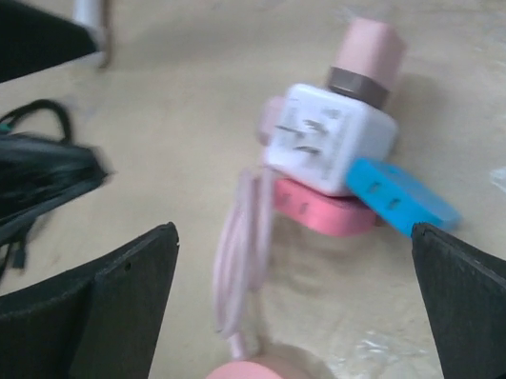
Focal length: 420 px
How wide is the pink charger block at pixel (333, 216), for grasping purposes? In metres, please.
About 0.019 m.
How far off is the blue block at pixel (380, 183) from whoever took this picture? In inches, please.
About 8.2 in.
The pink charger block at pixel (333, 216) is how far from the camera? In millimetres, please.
About 222 mm.
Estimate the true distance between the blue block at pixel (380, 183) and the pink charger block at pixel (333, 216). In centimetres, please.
About 3.3 cm.
